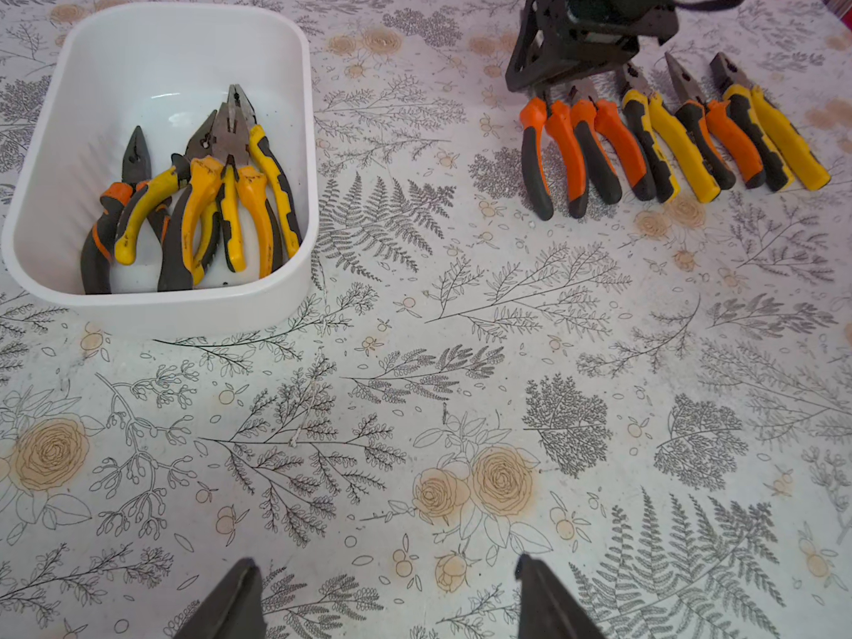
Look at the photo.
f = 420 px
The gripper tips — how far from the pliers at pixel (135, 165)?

Approximately 12.8 inches.

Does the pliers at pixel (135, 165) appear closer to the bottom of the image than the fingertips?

No.

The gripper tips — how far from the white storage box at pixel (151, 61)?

Approximately 14.8 inches.

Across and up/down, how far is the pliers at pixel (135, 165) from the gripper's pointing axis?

Left by 7.5 inches; up by 2.1 inches.

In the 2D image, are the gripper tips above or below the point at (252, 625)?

Above.

